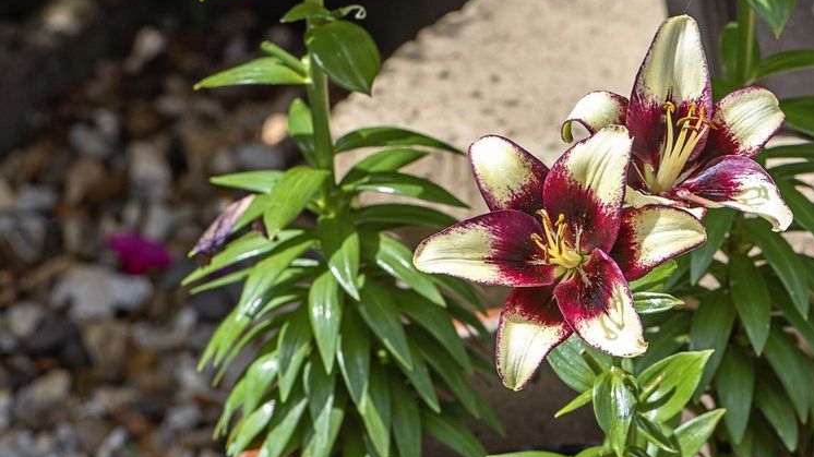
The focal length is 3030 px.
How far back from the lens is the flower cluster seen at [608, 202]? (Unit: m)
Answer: roughly 1.292 meters
